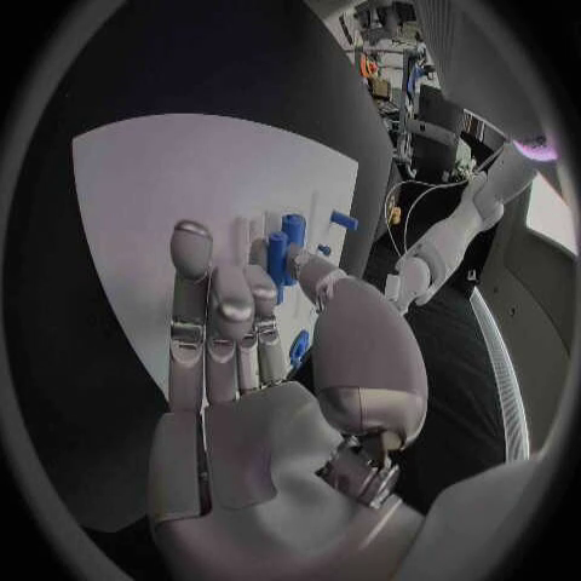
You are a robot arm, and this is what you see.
- Can you tell how far the blue block @ (x=293, y=231) is from the camera?
- ~15.3 cm
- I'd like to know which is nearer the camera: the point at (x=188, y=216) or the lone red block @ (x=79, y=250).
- I can't answer that: there isn't a lone red block in the photo.
